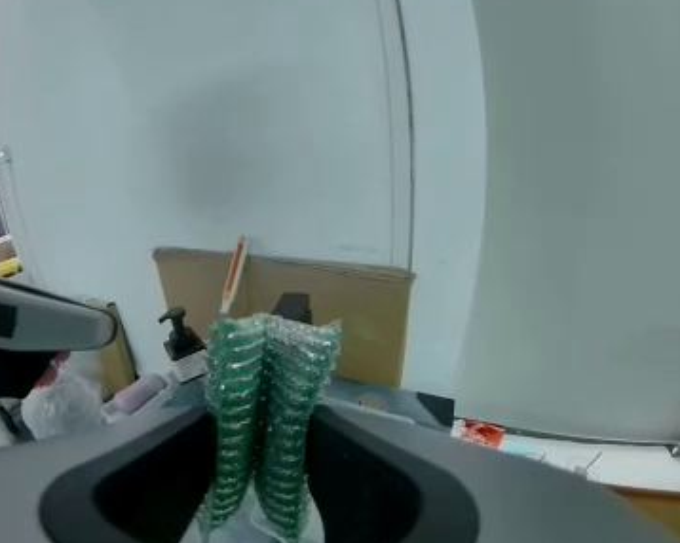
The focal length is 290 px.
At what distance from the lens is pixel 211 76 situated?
44.4 centimetres

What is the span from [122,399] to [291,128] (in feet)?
1.777

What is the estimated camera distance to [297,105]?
0.428 meters

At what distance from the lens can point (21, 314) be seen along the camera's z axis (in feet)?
0.300

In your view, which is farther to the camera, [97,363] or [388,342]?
[97,363]

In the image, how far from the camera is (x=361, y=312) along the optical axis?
478 mm

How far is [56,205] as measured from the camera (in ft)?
2.496

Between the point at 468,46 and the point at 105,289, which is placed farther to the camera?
the point at 105,289

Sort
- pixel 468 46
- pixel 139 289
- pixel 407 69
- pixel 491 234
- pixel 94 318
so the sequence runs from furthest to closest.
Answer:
pixel 139 289, pixel 491 234, pixel 407 69, pixel 468 46, pixel 94 318

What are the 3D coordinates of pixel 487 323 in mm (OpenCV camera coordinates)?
(321, 110, 615)

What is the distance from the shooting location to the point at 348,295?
47.7 cm

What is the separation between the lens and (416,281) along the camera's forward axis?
445 mm

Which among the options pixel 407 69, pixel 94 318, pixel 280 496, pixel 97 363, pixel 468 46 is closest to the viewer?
pixel 280 496

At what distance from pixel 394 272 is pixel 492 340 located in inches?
13.83

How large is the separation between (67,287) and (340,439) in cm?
148.8

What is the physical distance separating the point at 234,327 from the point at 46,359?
5.52 inches

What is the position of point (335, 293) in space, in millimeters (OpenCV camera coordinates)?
(-7, 36, 485)

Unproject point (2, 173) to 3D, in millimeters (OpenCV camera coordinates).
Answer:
(-1869, -589, 872)

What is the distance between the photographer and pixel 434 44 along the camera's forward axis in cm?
32.4

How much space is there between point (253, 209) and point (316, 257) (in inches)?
5.92

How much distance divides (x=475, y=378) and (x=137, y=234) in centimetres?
93.9

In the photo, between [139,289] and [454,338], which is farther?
[139,289]

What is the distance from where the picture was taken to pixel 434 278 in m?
0.437
